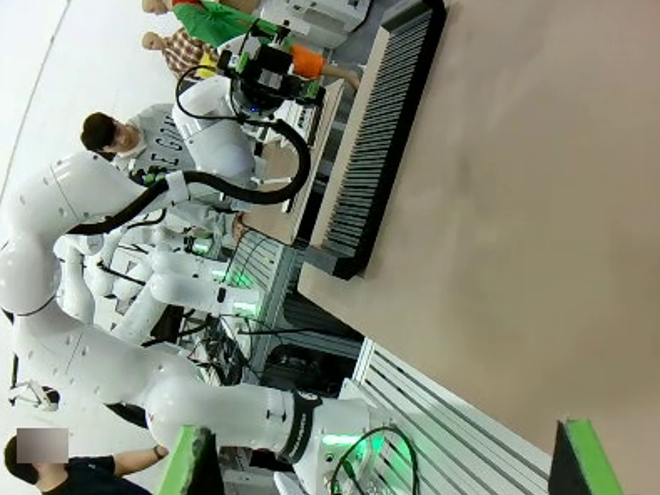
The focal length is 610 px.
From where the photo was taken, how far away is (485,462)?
737 millimetres

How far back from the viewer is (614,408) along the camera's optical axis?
0.385 m

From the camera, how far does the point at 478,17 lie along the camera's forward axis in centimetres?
77.8

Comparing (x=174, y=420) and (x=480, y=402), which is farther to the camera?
(x=174, y=420)

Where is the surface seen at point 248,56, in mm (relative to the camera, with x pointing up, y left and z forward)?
(271, 118, 819)

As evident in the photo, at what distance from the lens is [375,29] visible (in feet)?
14.776

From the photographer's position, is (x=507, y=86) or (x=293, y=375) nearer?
(x=507, y=86)

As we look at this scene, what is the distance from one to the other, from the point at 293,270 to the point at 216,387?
1.168 metres

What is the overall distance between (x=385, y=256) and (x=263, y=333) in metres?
1.266

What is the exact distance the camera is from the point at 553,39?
59.2 centimetres

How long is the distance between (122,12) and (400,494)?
504.1 cm

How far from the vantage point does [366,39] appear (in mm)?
4600

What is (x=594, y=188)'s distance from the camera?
0.477m

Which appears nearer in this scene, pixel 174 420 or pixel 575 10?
pixel 575 10

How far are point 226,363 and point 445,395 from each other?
1.562m

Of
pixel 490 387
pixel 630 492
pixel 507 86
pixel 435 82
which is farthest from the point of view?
pixel 435 82

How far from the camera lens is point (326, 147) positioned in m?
2.076

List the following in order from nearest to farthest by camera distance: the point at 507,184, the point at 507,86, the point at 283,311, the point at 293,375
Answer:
1. the point at 507,184
2. the point at 507,86
3. the point at 283,311
4. the point at 293,375

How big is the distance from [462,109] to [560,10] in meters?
0.198

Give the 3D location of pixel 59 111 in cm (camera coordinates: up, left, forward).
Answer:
(119.2, 237.1, 481.2)

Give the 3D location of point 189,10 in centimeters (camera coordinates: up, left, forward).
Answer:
(154.1, 92.8, 365.8)

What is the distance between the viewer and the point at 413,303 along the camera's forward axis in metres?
0.728

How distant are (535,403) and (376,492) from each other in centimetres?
57.2
